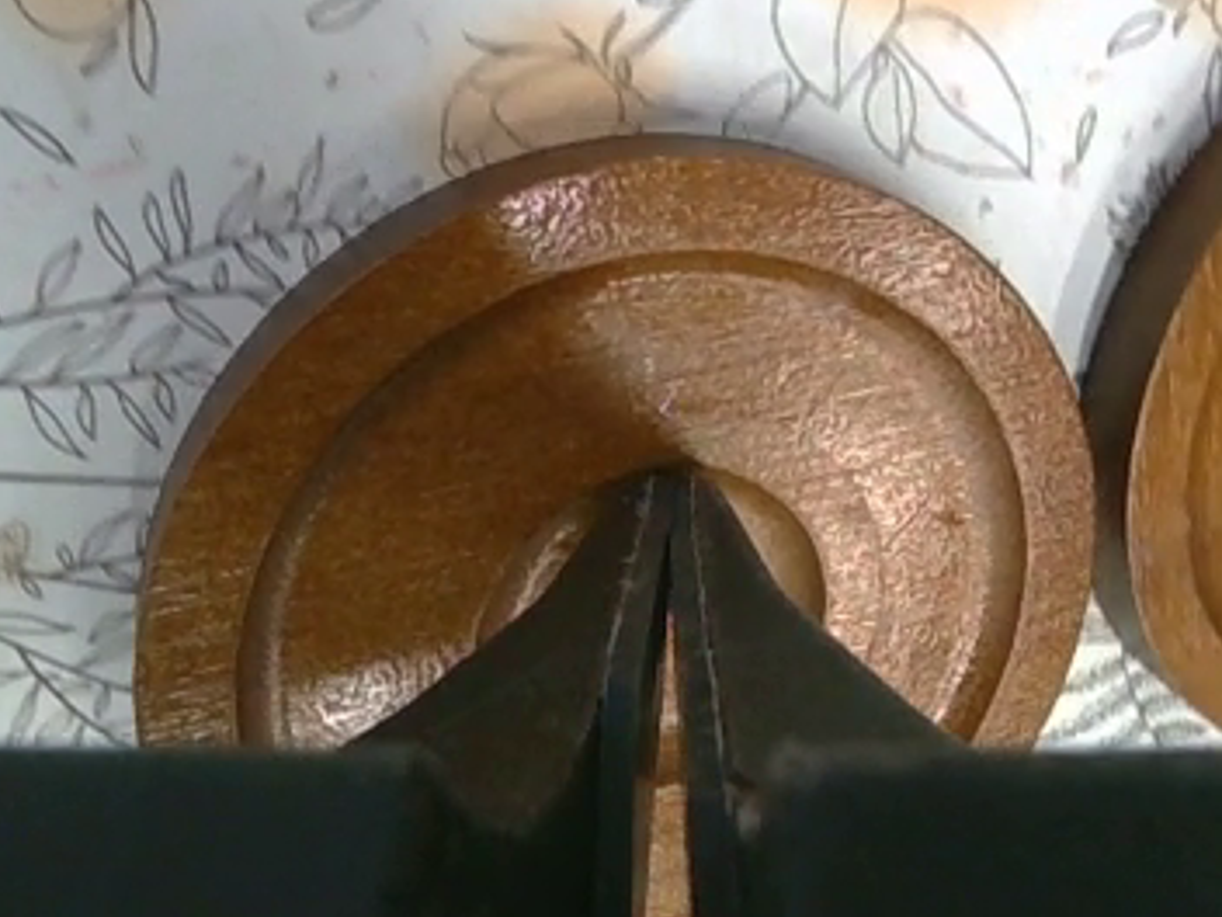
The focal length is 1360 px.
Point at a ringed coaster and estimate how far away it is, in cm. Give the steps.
Position in the image: (598, 314)
Edges: (186, 447), (1085, 438)
Size in pixels = √((1085 − 186)² + (447 − 438)²) = 899 px
Physical size ≈ 9.8 cm
Depth = focal length × physical size / size in pixels = 1360 × 9.8 / 899 = 14.8 cm
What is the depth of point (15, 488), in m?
0.130
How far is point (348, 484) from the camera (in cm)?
13.1
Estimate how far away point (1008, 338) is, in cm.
14.9
